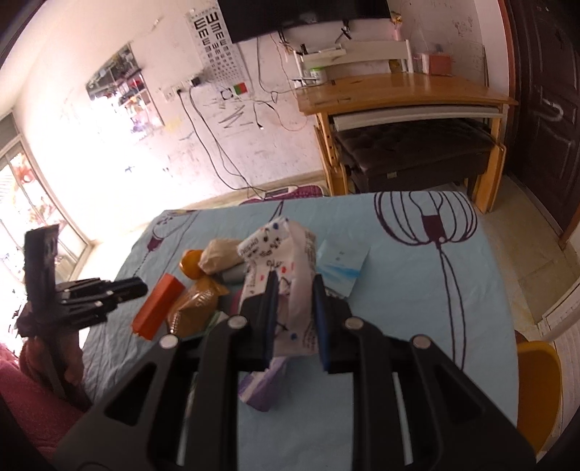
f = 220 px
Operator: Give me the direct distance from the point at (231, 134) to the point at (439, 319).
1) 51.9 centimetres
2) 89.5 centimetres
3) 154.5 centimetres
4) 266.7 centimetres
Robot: 3) 154.5 centimetres
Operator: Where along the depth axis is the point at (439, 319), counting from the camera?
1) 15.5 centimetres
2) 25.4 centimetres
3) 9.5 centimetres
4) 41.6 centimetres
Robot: 1) 15.5 centimetres
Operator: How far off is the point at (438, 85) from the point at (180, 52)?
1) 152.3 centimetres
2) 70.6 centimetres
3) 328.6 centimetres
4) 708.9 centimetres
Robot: 1) 152.3 centimetres
